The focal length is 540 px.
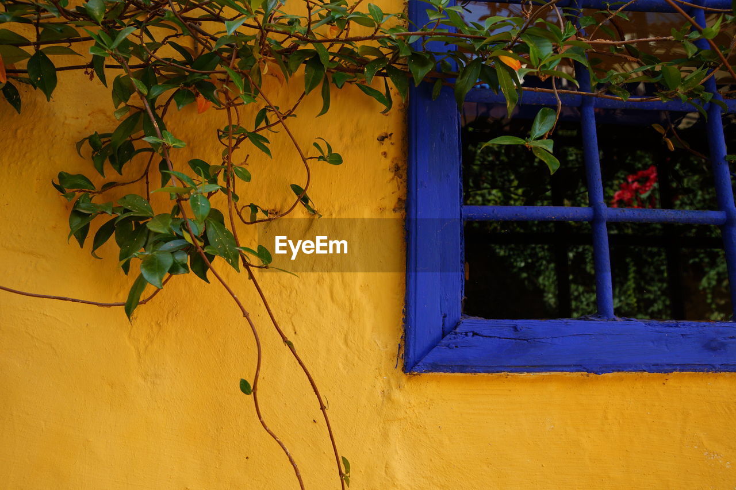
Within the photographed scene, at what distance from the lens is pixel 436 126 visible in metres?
1.16

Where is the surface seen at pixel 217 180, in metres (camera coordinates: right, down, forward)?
(-0.29, -0.13, 1.04)

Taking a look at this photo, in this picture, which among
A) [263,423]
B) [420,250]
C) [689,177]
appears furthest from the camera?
[689,177]

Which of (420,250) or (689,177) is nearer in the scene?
(420,250)

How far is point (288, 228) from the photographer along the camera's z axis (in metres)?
1.16

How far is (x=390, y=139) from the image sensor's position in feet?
3.90

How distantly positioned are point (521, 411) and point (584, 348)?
0.60 ft

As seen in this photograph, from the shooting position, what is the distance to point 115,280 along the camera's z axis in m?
1.12

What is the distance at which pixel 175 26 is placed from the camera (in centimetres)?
116

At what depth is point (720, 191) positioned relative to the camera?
123cm

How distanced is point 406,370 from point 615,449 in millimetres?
468

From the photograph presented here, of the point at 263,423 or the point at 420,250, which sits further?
the point at 420,250

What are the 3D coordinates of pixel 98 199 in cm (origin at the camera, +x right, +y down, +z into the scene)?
(-56, -9, 113)

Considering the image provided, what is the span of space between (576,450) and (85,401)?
1.01 m

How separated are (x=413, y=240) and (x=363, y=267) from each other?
0.12 m

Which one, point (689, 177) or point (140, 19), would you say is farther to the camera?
point (689, 177)

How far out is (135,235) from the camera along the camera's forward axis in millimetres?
961

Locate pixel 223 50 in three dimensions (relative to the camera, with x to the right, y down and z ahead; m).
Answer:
(-0.29, -0.39, 1.07)

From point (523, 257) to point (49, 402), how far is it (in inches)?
99.6

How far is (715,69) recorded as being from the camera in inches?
45.4

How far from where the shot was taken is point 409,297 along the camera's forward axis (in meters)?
1.12

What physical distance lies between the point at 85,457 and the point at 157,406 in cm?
17

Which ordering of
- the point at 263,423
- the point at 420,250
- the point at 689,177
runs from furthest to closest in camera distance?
the point at 689,177
the point at 420,250
the point at 263,423
